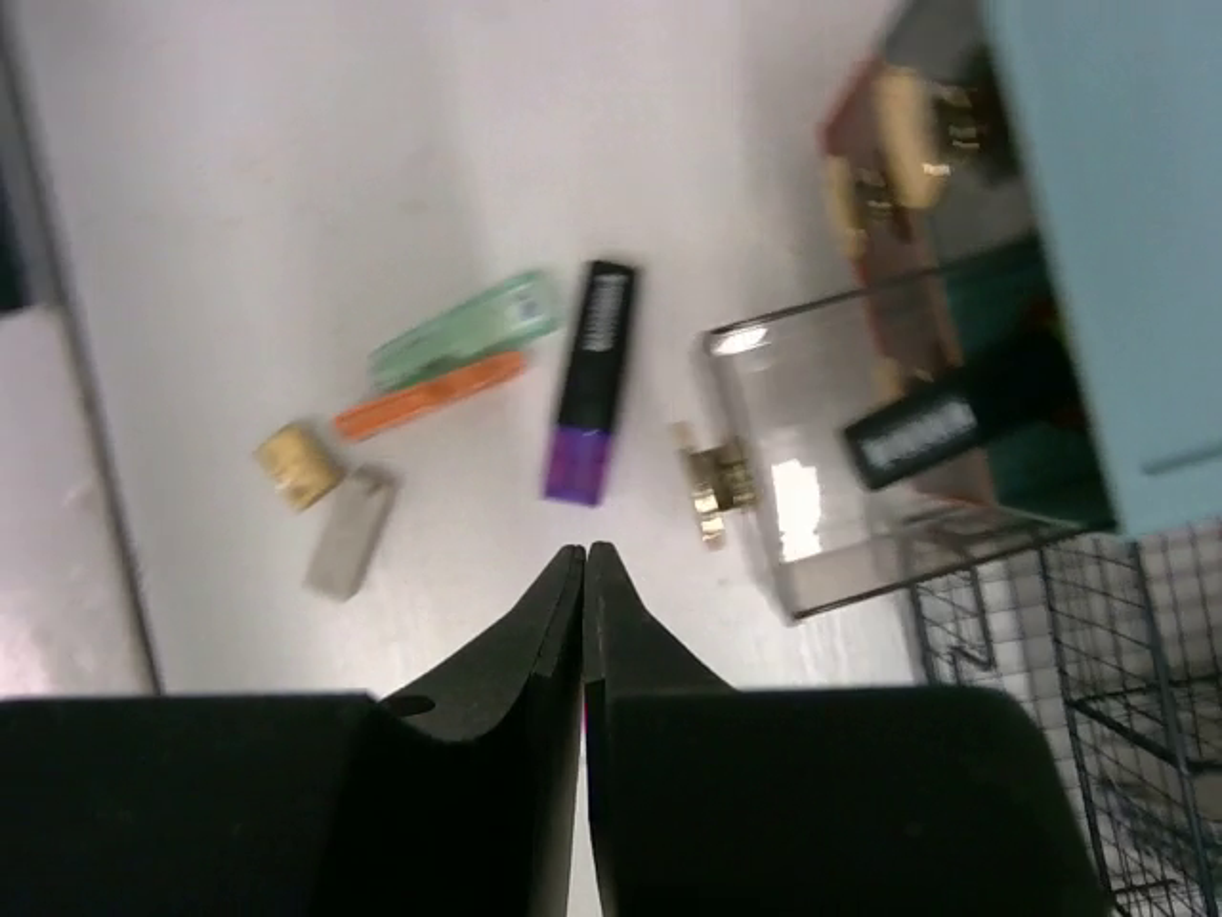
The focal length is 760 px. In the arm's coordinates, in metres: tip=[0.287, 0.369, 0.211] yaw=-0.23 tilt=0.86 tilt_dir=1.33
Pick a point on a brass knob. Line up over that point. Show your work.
Brass knob: at (718, 478)
Where the gripper would land: (588, 561)
Gap right in the picture: about 0.035 m
Gap up in the picture: about 0.013 m
Picture right, in the arm's axes = (cos(yaw), sin(yaw)) = (cos(-0.23), sin(-0.23)) = (0.974, -0.228)
Picture up, in the arm's axes = (-sin(yaw), cos(yaw)) = (0.228, 0.974)
Move = gap right * picture right + gap up * picture up = 0.035 * (0.974, -0.228) + 0.013 * (0.228, 0.974) = (0.037, 0.005) m
Target = tip + move = (0.287, 0.369) + (0.037, 0.005) = (0.324, 0.374) m
Length of the move = sqrt(0.037^2 + 0.005^2) = 0.037 m
Lined up to begin with (within 0.02 m)? 0.037 >= 0.02, so no
